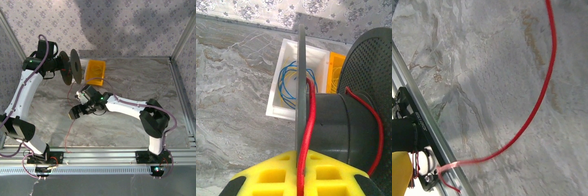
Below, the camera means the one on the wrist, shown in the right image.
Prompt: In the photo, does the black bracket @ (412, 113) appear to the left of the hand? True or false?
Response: True

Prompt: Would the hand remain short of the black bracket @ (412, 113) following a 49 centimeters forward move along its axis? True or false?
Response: False

